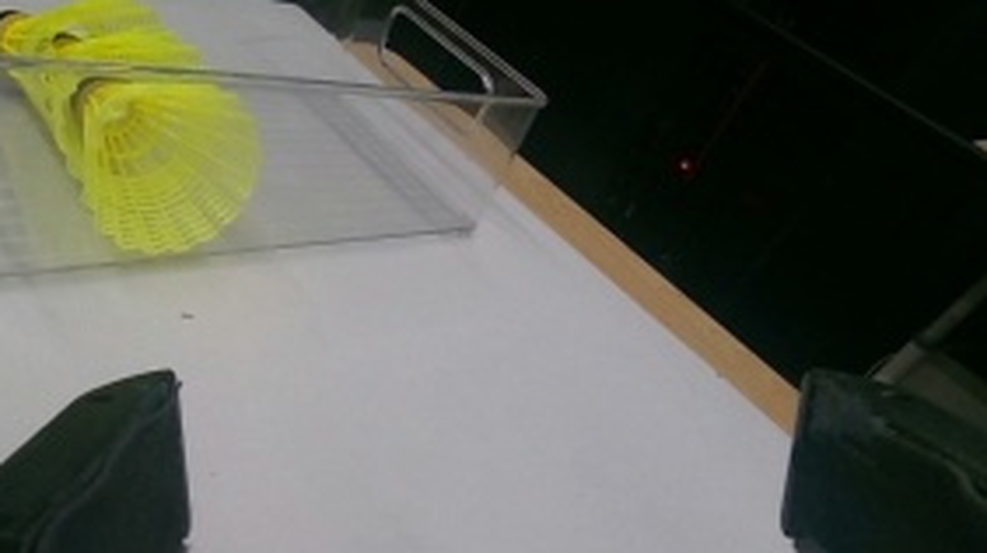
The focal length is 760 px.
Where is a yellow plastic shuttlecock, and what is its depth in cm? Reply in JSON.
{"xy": [155, 134], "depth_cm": 24.0}
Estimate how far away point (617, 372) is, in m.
0.354
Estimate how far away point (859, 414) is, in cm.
8.3
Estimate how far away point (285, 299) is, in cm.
29.7
